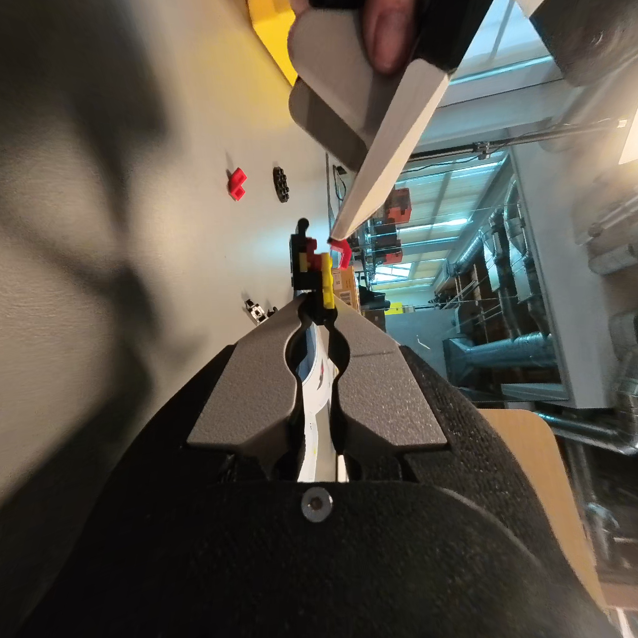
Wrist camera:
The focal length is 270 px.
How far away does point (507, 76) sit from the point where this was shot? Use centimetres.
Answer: 269.7 centimetres
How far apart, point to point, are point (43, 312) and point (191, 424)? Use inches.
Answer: 1.9 inches
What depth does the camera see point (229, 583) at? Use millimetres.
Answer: 41 millimetres
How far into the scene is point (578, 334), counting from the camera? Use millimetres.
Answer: 2406 millimetres
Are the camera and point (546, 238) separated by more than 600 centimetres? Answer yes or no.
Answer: no
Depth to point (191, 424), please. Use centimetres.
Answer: 6.9 centimetres
